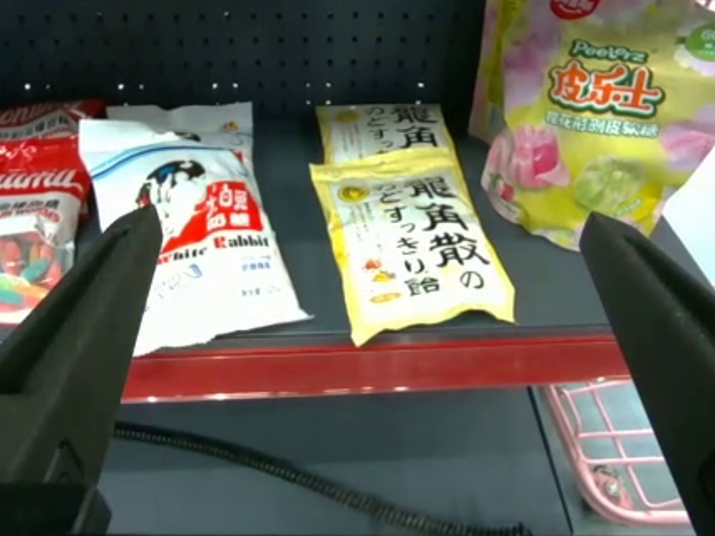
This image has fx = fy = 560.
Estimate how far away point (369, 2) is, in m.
0.47
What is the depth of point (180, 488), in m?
0.64
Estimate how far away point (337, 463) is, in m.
0.66
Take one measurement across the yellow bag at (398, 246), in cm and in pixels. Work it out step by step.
True span ~ 11.1 cm
Endpoints: (336, 262), (479, 226)
Span in the image = sqrt((479 - 336)**2 + (262 - 226)**2) = 147 px
